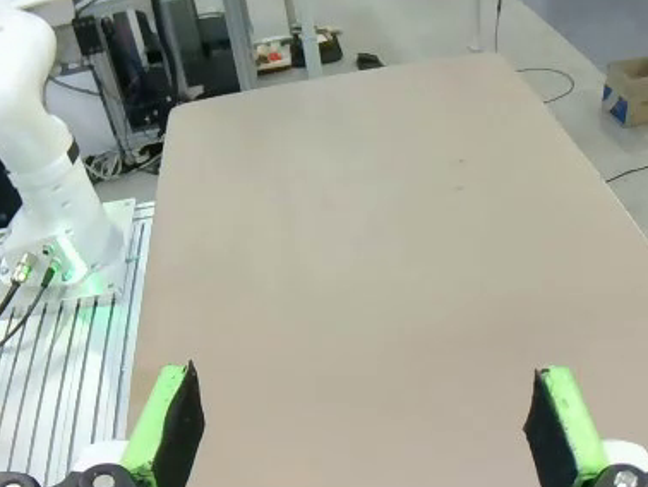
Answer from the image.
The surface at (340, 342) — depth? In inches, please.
24.7 inches
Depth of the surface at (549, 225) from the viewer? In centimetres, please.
71.2 centimetres
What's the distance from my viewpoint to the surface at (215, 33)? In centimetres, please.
271.6 centimetres
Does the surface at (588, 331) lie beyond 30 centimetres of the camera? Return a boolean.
True
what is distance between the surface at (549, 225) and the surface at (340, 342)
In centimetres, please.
29.5 centimetres
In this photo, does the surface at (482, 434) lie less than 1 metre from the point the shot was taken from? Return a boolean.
True
